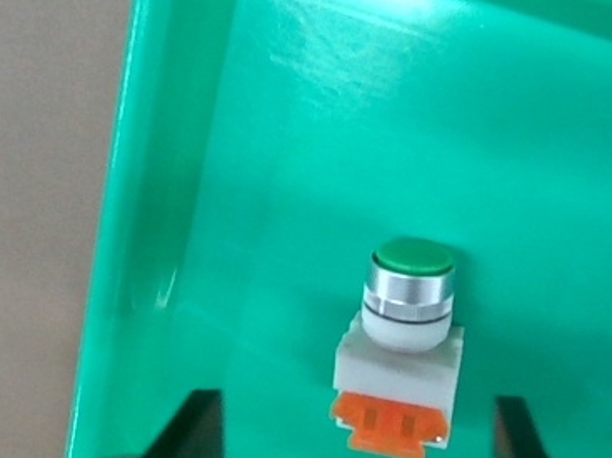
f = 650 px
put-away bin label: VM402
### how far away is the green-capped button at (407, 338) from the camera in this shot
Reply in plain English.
7.5 inches or so.

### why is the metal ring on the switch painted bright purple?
it isn't purple, the metal ring is silver.

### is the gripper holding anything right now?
no, it doesn't look like it's holding anything.

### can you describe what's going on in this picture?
a push button switch with a green cap, a silver ring and a white and orange body is lying in a shiny green tray. the tray sits on a plain brownish-grey surface, and two dark, blurry gripper fingertips poke in at the bottom edge.

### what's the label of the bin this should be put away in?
it should go in the bin labelled VM402.

